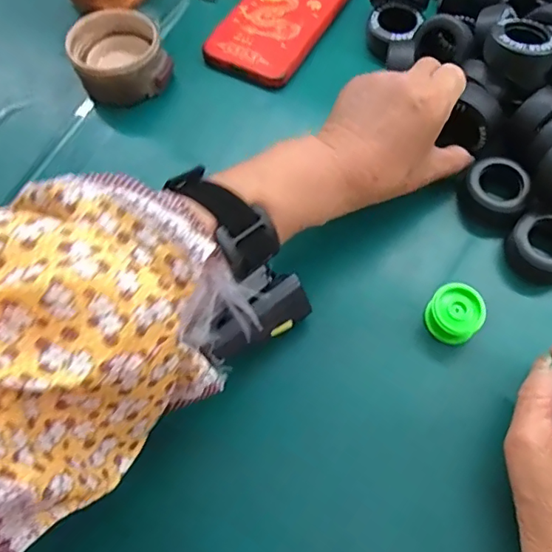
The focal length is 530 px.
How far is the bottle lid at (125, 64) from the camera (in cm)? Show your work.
Edges: (68, 58), (171, 58)
Real size ≈ 8.0 cm
Size in the image = 171 - 68 = 103 px
Distance from the camera = focal length · real size / size in the image = 530 · 8.0 / 103 = 41.2 cm
